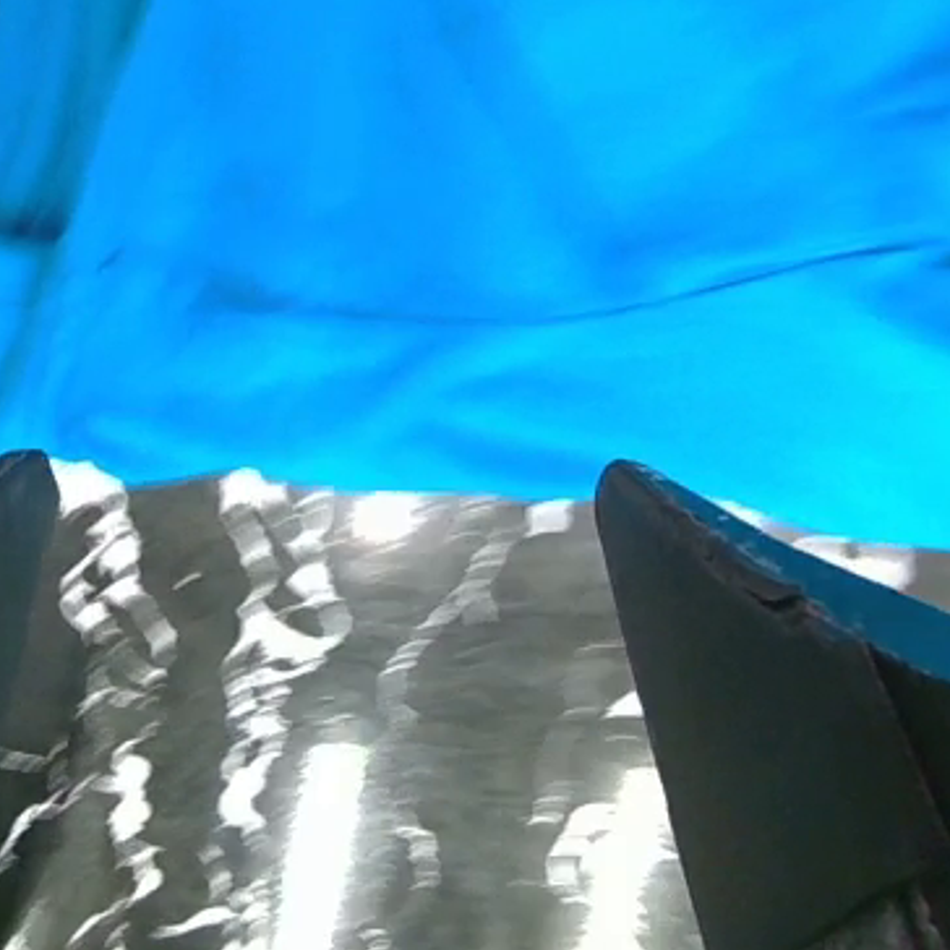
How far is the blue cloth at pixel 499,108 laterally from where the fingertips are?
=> 3.8 cm right.
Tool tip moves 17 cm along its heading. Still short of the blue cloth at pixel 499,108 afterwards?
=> No.
